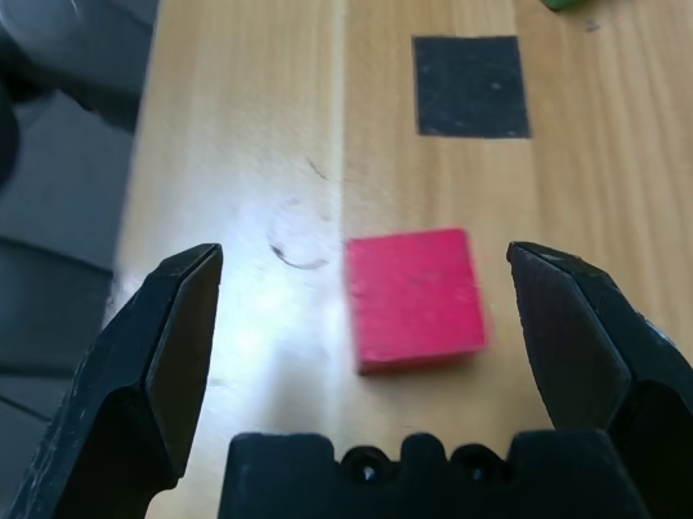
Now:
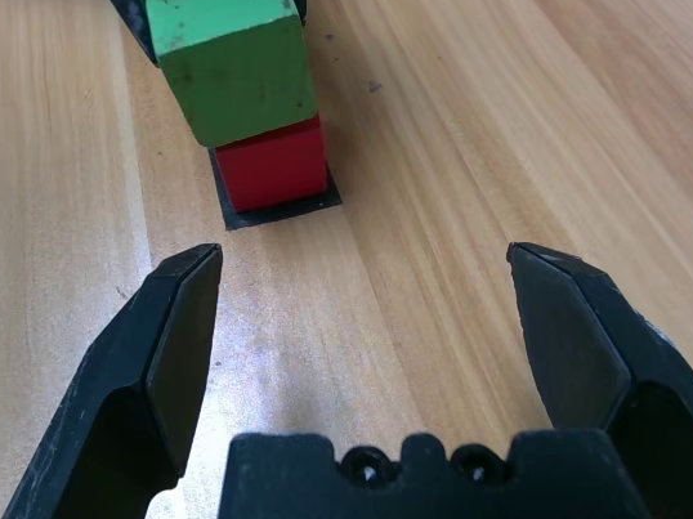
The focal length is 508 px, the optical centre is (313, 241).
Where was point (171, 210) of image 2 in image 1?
[369, 102]
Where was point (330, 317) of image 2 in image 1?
[496, 240]
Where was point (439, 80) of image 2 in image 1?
[664, 37]
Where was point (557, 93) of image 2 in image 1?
out of view
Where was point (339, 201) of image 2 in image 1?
[529, 135]
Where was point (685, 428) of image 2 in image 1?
on the gripper
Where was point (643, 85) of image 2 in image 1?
out of view
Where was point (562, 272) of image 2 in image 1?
on the gripper
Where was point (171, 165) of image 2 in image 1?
[376, 58]
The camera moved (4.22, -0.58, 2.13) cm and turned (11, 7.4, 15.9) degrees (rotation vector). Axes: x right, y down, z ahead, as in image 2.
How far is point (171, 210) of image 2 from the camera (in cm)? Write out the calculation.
In image 1: (369, 102)
Lens distortion: small
Corrected for the turn = (369, 102) rotated by (-11, -7.4, -15.9) degrees = (277, 201)
Parallax in x = 277 - 171 = 106 px
Pixels from centre = 277 - 313 = -36 px
Depth = (focal length * move right - pixels from centre * move ahead) / parallax = (508 * 4.22 - (-36) * 2.13) / 106 = (2143.76 - (-76.68)) / 106 = 2220.44 / 106 = 20.9 cm
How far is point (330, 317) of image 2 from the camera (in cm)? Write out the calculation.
In image 1: (496, 240)
Lens distortion: small
Corrected for the turn = (496, 240) rotated by (-11, -7.4, -15.9) degrees = (433, 295)
Parallax in x = 433 - 330 = 103 px
Pixels from centre = 433 - 313 = 120 px
Depth = (focal length * move right - pixels from centre * move ahead) / parallax = (508 * 4.22 - 120 * 2.13) / 103 = (2143.76 - 255.6) / 103 = 1888.16 / 103 = 18.3 cm
